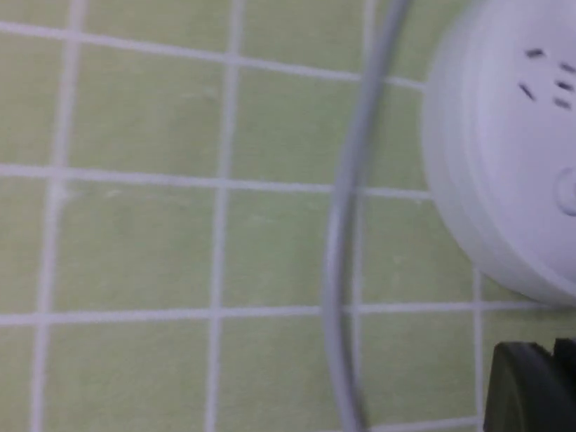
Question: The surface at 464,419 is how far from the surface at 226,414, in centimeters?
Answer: 9 cm

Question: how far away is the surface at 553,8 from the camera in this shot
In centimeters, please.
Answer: 22 cm

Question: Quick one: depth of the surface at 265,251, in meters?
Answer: 0.20 m

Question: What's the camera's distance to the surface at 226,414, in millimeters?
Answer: 194 mm

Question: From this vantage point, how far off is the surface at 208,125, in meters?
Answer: 0.20 m

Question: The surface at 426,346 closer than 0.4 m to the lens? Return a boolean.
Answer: true

